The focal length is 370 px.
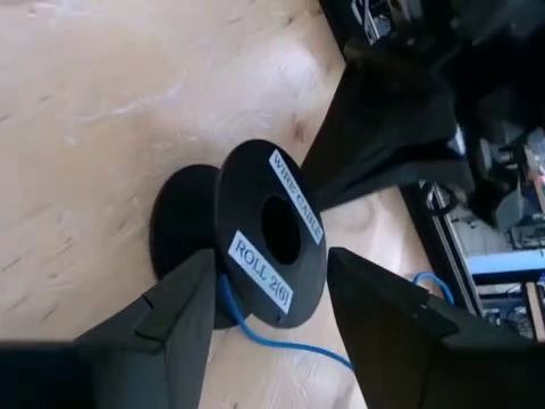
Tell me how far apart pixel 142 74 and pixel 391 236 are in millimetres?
256

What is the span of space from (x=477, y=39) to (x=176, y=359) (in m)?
0.139

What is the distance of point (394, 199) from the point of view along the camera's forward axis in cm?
35.5

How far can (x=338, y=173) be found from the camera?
0.509 feet

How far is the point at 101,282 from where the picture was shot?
0.329ft

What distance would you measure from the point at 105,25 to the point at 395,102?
11.0 cm

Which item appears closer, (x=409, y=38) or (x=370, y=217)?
(x=409, y=38)

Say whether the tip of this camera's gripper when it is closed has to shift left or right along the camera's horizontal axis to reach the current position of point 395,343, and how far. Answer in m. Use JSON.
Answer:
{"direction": "right", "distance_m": 0.024}

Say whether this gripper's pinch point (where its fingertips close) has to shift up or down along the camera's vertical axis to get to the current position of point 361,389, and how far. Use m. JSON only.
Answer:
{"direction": "down", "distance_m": 0.025}

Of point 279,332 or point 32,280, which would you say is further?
point 279,332

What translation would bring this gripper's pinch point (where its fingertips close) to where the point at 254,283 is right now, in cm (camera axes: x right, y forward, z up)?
(-0.5, 0.0, -0.6)

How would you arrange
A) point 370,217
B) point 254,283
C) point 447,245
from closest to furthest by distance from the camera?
1. point 254,283
2. point 370,217
3. point 447,245

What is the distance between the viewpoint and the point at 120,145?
0.115m

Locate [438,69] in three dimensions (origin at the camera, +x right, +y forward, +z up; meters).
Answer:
(0.060, 0.138, 0.049)

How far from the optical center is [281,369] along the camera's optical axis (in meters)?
0.161

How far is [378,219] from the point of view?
30.6 centimetres

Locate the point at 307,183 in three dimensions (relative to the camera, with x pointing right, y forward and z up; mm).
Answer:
(13, 146, 8)

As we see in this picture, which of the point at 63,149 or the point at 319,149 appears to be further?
the point at 319,149

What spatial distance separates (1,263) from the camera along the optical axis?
80 millimetres

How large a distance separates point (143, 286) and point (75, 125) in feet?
0.175

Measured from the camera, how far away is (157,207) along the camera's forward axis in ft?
0.397

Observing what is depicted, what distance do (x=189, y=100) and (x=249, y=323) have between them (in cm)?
9.4

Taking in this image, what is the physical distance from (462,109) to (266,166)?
8.7cm

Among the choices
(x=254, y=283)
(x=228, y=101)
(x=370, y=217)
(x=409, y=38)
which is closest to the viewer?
(x=254, y=283)

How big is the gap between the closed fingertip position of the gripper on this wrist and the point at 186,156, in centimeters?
5.7

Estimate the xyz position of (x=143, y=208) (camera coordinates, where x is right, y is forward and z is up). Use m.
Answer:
(-0.043, 0.118, -0.001)

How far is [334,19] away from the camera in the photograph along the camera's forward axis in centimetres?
30.7
